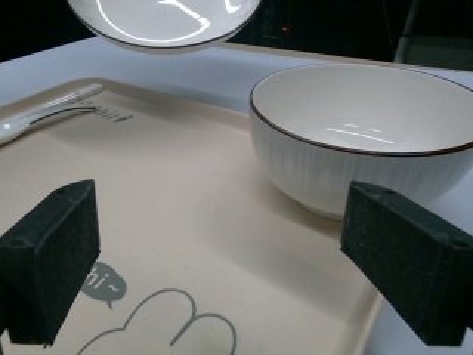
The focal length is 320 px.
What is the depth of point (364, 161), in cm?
13.6
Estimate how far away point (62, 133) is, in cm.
30.8
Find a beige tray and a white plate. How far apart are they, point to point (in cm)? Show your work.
Beige tray: at (220, 255), depth: about 17.3 cm
White plate: at (151, 25), depth: about 31.3 cm
Gap across the image: about 19.8 cm
Depth gap = 31.3 - 17.3 = 14.0 cm
Straight-line distance = sqrt(gap across the image^2 + depth gap^2) = sqrt(19.8^2 + 14.0^2) = 24.2 cm
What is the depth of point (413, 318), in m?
0.074
